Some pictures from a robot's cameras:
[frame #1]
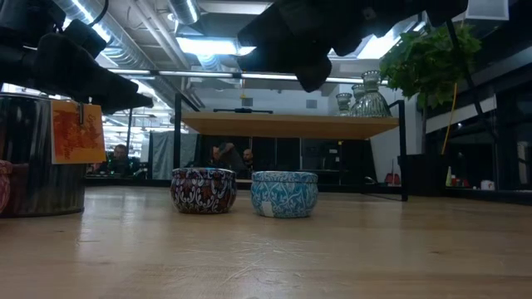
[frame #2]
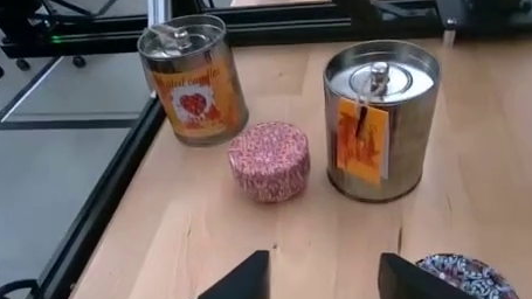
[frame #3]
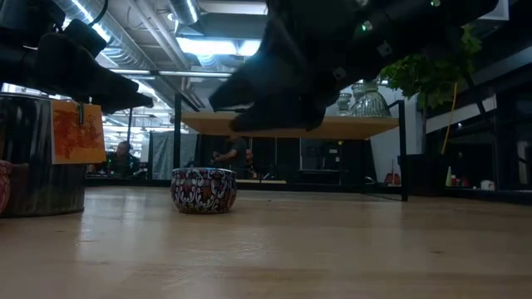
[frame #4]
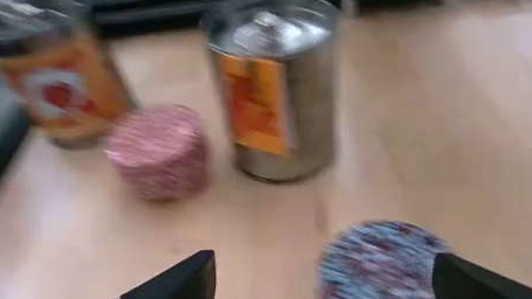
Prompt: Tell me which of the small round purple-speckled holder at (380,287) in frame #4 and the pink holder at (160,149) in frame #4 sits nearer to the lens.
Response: That's the small round purple-speckled holder.

